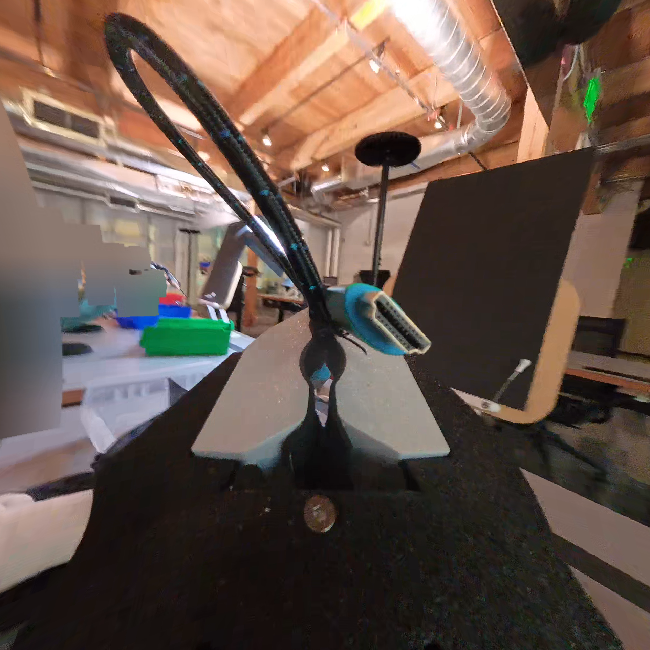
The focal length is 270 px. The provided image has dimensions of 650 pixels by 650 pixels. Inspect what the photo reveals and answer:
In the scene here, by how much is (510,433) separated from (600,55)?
367.0cm

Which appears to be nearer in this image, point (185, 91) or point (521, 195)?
point (185, 91)

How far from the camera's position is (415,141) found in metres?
1.555

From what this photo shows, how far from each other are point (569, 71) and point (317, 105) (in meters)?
2.708

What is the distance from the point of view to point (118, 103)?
343.8cm

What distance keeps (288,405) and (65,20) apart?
4796mm

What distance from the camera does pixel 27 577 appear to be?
0.850 ft

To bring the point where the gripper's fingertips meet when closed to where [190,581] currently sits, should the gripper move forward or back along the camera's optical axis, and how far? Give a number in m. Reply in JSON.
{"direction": "back", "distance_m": 0.103}

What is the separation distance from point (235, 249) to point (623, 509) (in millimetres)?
2443

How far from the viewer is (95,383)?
0.514 m

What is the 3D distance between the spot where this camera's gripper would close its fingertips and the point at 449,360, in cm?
42.2

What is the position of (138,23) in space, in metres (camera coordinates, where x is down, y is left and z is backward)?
(-0.070, 0.043, -0.063)

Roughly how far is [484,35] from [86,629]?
3.844m

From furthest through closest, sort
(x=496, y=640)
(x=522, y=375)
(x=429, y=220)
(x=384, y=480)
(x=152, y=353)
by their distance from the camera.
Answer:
1. (x=152, y=353)
2. (x=429, y=220)
3. (x=522, y=375)
4. (x=384, y=480)
5. (x=496, y=640)

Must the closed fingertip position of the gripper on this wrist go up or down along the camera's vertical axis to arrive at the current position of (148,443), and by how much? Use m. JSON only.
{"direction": "down", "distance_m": 0.037}

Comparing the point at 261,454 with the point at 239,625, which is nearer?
the point at 239,625

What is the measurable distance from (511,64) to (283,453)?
366.2 centimetres

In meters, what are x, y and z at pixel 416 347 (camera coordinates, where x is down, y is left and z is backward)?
(0.007, -0.028, -0.084)

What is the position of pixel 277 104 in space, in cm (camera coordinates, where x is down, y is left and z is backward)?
(-301.3, 64.6, -373.1)

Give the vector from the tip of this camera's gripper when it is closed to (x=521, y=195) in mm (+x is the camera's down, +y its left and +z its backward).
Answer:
(-224, -354, -343)

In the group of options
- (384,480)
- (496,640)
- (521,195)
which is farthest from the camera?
(521,195)

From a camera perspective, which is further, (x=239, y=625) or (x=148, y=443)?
(x=148, y=443)

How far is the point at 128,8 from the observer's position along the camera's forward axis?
7.116ft

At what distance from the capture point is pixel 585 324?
1.874 m

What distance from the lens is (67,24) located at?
9.087 feet

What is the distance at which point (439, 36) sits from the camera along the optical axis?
1717 mm

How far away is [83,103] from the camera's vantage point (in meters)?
3.703
